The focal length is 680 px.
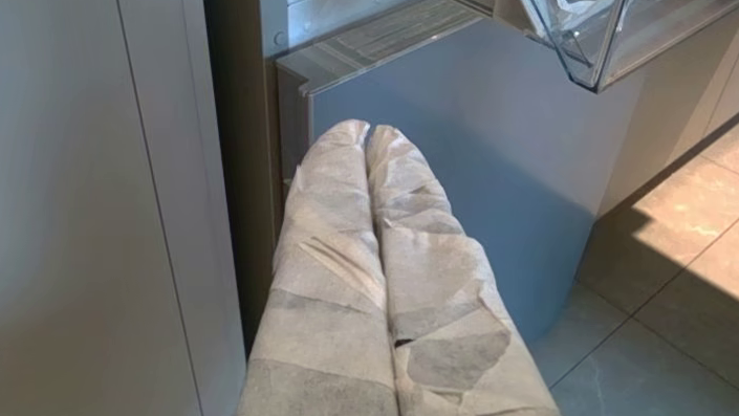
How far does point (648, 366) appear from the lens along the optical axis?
131.0cm

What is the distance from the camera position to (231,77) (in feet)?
1.896

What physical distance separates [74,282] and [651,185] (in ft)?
4.659

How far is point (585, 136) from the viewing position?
938 mm

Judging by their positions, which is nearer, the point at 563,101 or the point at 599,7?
the point at 599,7

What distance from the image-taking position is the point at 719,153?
176.1 centimetres

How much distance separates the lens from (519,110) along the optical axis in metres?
0.756

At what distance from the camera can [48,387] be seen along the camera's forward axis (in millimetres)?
607

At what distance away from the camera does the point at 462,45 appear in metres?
0.613

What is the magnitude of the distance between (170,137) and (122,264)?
0.413 ft

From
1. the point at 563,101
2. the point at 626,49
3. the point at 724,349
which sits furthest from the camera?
the point at 724,349

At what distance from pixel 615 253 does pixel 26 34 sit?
1324mm

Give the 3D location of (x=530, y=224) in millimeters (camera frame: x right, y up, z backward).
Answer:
(215, -20, -963)

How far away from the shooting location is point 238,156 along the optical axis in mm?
632

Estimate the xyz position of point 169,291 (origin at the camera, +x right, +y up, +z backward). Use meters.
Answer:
(-0.195, -0.080, -0.649)

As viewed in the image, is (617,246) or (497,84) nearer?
(497,84)

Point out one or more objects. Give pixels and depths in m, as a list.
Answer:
- drawer [577,37]: 0.435 m

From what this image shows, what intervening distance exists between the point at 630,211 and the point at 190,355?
116.8cm
